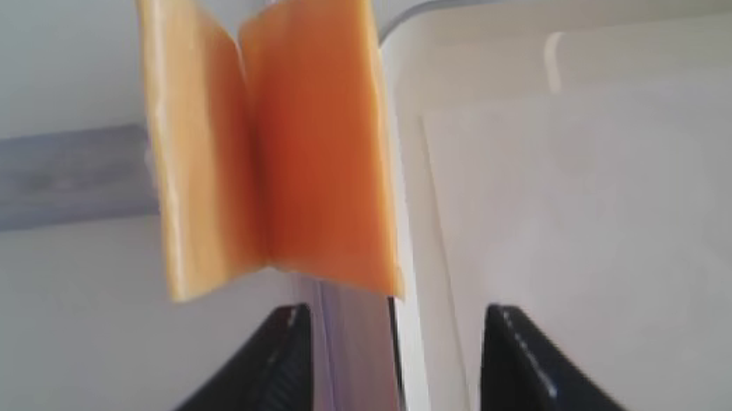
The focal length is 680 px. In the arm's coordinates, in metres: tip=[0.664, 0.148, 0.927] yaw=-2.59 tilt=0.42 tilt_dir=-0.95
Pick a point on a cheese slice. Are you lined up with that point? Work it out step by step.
Cheese slice: pixel (199, 122)
Where the gripper would land: (401, 287)
Gap right in the picture ≈ -0.053 m
Gap up in the picture ≈ 0.044 m
Picture right, in the arm's axes = (cos(yaw), sin(yaw)) = (cos(-2.59), sin(-2.59)) = (-0.852, -0.524)
Picture up, in the arm's axes = (-sin(yaw), cos(yaw)) = (0.524, -0.852)
Move = gap right * picture right + gap up * picture up = -0.053 * (-0.852, -0.524) + 0.044 * (0.524, -0.852) = (0.068, -0.010) m
Target = tip + move = (0.664, 0.148) + (0.068, -0.010) = (0.732, 0.138) m
Length of the move = sqrt(0.068^2 + (-0.010)^2) = 0.069 m
Lined up (within 0.02 m)? 0.069 >= 0.02, so no
